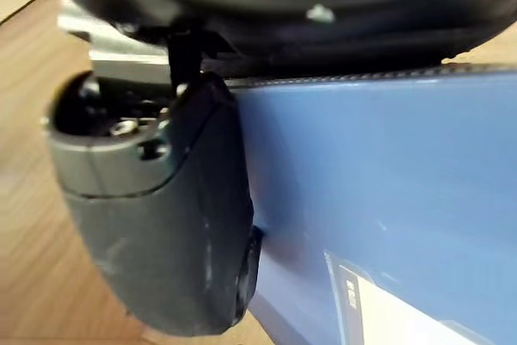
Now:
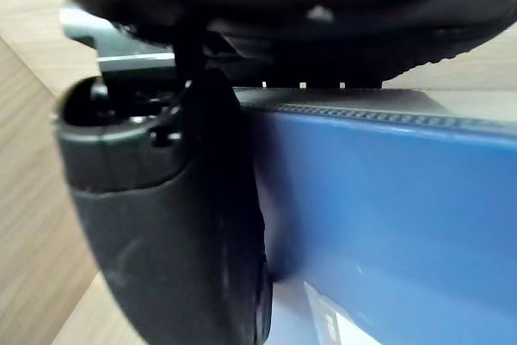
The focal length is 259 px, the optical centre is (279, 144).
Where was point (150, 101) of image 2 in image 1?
on the gripper
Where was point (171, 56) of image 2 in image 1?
moved
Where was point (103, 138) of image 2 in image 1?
moved
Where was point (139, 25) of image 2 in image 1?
on the gripper
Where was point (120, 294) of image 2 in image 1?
on the gripper
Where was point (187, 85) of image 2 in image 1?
on the gripper
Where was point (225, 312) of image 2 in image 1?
on the gripper
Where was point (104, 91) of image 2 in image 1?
on the gripper
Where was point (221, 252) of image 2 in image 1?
on the gripper
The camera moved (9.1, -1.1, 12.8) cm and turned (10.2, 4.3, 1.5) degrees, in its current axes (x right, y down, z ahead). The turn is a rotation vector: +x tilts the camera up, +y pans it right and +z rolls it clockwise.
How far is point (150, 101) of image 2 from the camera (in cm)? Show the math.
Same point in image 1: it moves with the camera, so can't triangulate
Depth ≈ 5.2 cm
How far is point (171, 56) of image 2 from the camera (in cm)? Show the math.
Same point in image 1: it moved, so can't triangulate
Depth ≈ 4.9 cm
